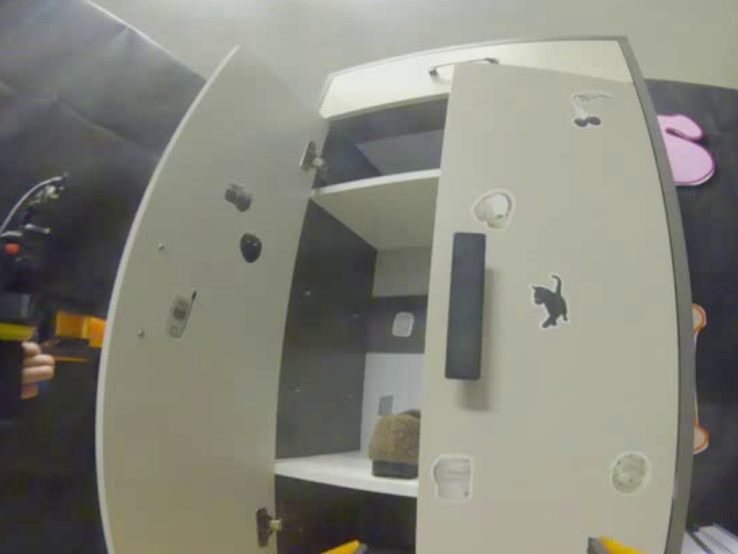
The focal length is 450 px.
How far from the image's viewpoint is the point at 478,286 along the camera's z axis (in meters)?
0.37

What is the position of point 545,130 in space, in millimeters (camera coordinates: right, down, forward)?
(193, -209, 464)

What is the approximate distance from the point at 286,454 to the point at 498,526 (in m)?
0.35

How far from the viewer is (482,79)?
0.51 m

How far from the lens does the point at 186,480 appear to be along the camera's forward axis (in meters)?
0.39

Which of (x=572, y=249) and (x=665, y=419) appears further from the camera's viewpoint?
(x=572, y=249)

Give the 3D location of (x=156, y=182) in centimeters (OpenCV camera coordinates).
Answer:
(-22.7, -12.3, 41.0)

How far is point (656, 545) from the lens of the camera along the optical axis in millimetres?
264

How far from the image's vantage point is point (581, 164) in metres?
0.43

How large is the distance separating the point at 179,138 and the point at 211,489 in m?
0.44

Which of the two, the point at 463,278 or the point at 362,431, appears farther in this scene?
the point at 362,431

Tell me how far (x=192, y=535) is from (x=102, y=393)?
0.675 ft

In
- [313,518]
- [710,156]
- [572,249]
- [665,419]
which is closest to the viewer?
[665,419]

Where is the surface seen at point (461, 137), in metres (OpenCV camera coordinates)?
(0.096, -0.188, 0.476)

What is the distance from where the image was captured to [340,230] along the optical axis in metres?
0.77

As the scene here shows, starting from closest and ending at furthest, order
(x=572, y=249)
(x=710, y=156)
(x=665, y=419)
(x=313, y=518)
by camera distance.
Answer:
(x=665, y=419) < (x=572, y=249) < (x=313, y=518) < (x=710, y=156)

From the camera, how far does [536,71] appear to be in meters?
0.50

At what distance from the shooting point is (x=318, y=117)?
2.299 feet

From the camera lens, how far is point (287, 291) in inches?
24.36

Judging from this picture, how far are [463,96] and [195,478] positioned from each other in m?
0.59

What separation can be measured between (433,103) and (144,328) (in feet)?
1.85

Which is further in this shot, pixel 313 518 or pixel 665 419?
pixel 313 518

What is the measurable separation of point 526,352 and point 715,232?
0.60 metres
